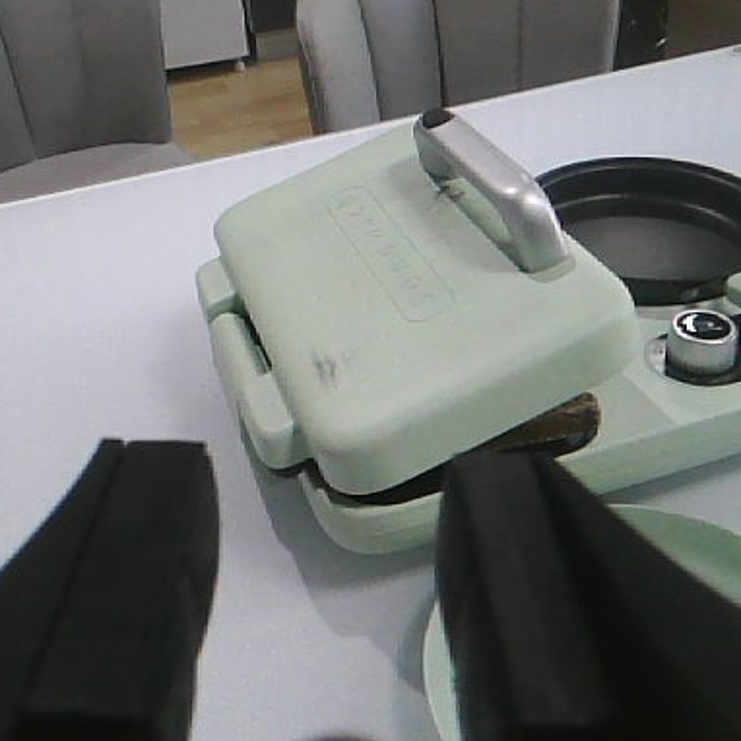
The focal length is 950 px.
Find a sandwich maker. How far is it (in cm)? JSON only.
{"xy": [418, 303], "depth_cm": 46.7}
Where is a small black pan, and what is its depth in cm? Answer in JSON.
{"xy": [676, 225], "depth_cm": 63.3}
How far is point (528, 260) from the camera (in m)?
0.454
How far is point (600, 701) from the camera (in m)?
0.076
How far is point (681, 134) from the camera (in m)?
0.883
